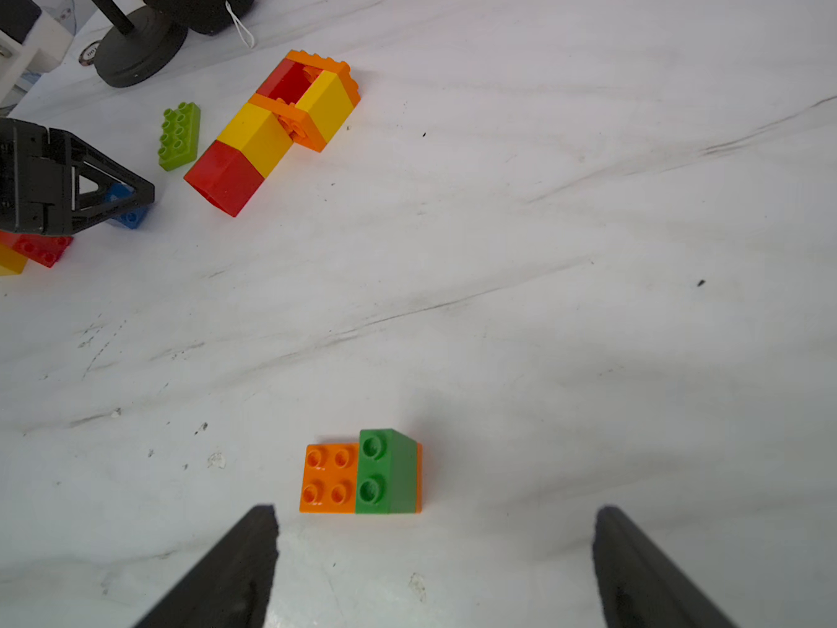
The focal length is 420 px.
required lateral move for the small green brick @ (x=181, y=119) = Left
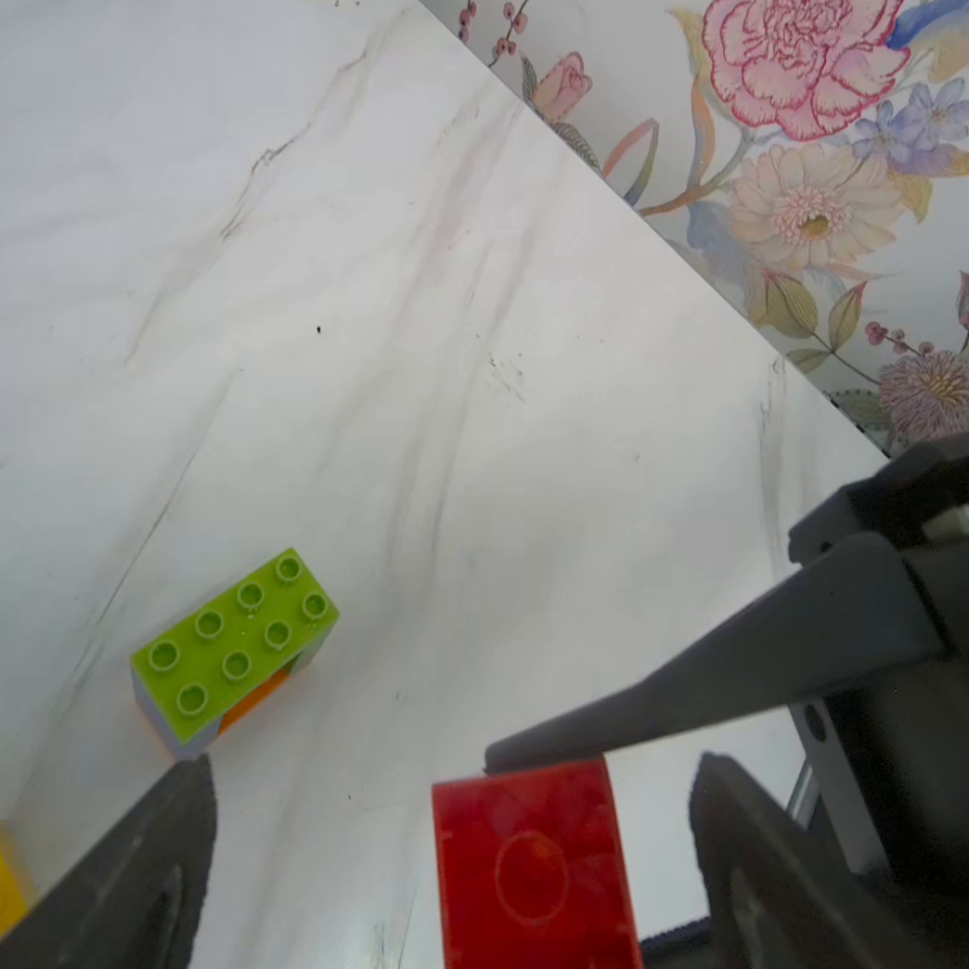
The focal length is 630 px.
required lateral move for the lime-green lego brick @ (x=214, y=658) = Left
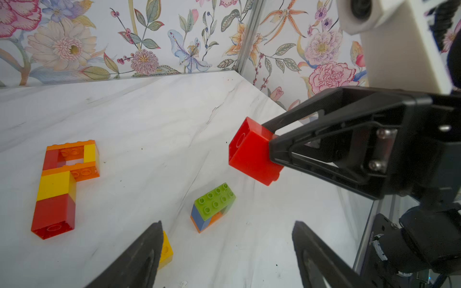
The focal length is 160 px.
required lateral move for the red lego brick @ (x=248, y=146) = Right
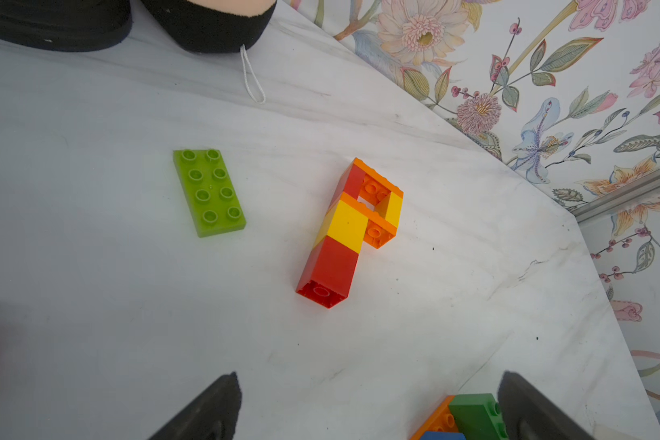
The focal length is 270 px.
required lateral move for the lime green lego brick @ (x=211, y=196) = Left
